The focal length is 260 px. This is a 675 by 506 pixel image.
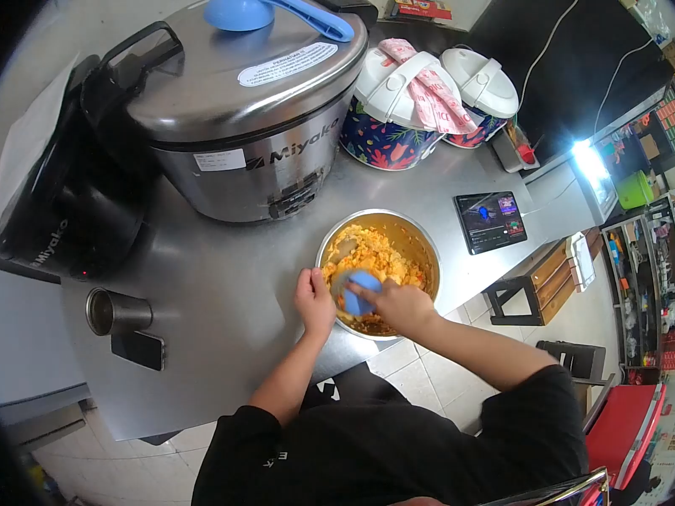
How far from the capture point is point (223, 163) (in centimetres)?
27.2

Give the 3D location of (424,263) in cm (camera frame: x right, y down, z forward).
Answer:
(17.5, 2.1, 50.6)

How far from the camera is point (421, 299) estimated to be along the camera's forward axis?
0.362m

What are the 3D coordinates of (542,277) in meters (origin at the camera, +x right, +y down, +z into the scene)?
(1.060, 0.133, 1.034)

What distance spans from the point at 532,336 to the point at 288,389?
6.529 ft

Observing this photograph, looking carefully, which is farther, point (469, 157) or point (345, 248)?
point (469, 157)

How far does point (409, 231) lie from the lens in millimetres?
506

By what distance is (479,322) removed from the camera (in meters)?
1.410

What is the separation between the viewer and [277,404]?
1.058ft

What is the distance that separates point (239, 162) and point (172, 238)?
35.2cm

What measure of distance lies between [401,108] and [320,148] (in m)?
0.167

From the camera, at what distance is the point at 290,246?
0.566m

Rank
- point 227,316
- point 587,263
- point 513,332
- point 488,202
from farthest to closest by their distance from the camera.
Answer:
point 513,332 > point 587,263 > point 488,202 > point 227,316

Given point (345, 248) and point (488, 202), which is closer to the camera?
point (345, 248)

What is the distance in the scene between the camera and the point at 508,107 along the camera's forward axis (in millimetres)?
503

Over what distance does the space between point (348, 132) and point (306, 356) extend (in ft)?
1.486

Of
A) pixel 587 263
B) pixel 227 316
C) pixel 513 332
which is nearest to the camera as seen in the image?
pixel 227 316

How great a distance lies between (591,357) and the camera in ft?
3.190

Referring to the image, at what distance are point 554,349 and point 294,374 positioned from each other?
1955mm

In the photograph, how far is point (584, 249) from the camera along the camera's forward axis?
1.050 m

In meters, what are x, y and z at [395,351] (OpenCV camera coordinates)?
(0.299, 0.524, 1.288)

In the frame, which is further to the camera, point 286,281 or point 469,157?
point 469,157

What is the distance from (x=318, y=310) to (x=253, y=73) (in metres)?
0.331
